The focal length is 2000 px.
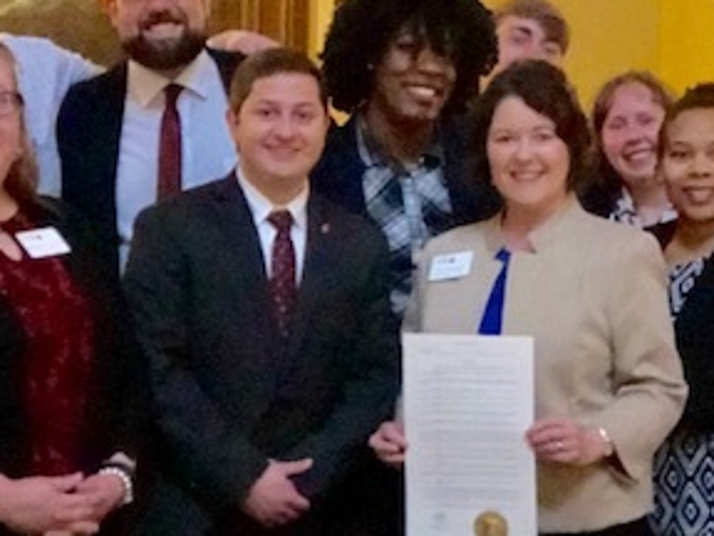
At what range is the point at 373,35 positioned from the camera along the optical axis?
4130mm

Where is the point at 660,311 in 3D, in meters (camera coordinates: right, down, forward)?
(0.55, 0.08, 3.62)

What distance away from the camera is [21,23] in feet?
25.0

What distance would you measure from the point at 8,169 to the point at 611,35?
4.82 metres

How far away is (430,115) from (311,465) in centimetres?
85

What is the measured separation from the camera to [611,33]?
802cm

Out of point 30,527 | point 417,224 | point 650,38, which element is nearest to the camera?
point 30,527

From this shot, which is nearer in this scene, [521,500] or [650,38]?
[521,500]

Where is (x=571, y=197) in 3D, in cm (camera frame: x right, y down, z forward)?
(40, -13, 372)

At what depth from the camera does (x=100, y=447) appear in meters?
3.51

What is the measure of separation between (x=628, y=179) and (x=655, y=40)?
12.2 feet

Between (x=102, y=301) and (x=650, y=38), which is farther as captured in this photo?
(x=650, y=38)

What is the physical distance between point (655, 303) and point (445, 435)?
1.52 ft

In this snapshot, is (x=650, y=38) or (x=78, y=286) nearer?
(x=78, y=286)

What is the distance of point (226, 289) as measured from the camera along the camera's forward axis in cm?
361

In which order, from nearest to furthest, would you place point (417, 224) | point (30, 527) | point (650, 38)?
point (30, 527)
point (417, 224)
point (650, 38)

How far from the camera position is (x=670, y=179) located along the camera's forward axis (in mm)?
3928

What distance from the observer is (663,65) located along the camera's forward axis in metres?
8.25

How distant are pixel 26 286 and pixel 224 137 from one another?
39.7 inches

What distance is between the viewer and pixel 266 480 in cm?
353

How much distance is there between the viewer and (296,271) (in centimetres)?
366

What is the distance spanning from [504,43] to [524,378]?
2186mm

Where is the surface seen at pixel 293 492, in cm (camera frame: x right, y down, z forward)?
(-11, 39, 354)
